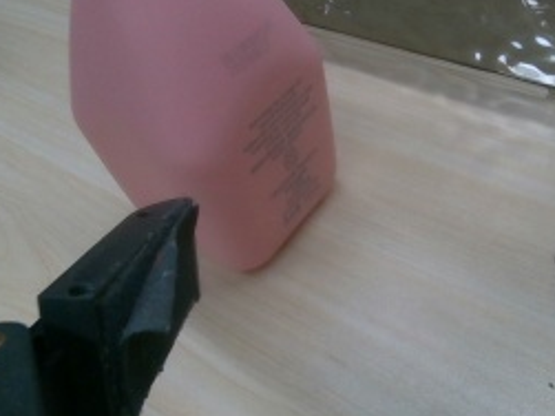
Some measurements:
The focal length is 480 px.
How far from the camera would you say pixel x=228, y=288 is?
It's about 18.7 centimetres away.

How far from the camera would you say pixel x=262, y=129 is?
It's about 14.6 centimetres away.

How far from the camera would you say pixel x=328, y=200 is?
It's about 20.4 centimetres away.

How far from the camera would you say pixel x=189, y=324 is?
It's about 18.2 centimetres away.

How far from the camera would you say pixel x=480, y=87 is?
It's about 22.9 centimetres away.

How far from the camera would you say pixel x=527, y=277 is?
It's about 16.4 centimetres away.

